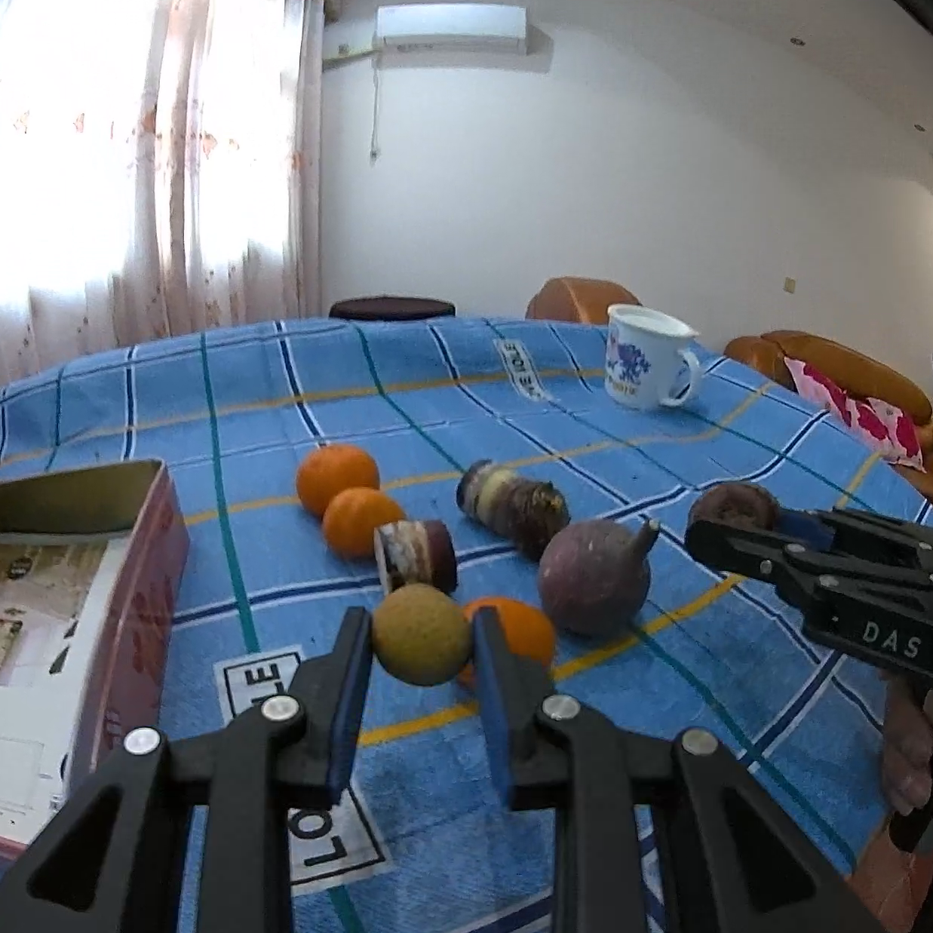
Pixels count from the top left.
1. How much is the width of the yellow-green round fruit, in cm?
Best guess: 2.4 centimeters.
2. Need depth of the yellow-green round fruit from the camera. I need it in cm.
Roughly 10.8 centimeters from the viewpoint.
